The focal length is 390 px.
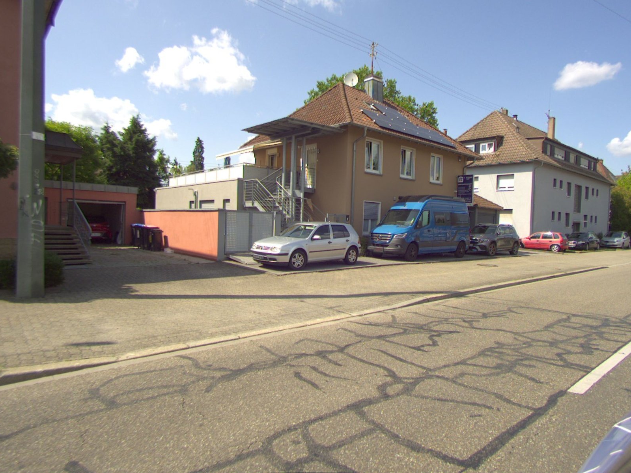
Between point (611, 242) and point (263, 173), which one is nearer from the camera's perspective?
point (263, 173)

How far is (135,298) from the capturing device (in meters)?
7.30

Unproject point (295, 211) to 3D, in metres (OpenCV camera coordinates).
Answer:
(-0.94, -1.12, 17.96)

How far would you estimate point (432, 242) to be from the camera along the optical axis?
1678 centimetres

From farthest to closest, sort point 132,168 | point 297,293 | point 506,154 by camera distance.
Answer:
point 132,168 → point 506,154 → point 297,293

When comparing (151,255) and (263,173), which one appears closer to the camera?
(151,255)

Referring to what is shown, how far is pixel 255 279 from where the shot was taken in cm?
1013

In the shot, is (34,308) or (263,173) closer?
(34,308)

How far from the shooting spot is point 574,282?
12.0 m

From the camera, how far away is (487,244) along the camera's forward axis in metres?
20.0

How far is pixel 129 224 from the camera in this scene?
63.8 ft

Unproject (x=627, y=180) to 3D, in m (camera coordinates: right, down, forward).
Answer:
(38.59, -6.72, 48.79)

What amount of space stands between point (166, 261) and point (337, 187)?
8.24 meters

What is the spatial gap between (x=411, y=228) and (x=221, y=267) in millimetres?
7848

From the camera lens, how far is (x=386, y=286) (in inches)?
379

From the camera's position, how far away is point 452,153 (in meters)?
23.0

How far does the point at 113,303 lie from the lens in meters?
6.84

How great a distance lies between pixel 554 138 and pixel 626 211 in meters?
13.3

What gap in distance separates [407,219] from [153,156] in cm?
5355

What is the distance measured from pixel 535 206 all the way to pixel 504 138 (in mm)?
6450

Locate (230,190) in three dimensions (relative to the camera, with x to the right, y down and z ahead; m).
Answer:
(-3.98, -2.09, 18.26)

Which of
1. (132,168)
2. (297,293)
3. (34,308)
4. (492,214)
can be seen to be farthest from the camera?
(132,168)

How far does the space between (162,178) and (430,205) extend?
151 ft
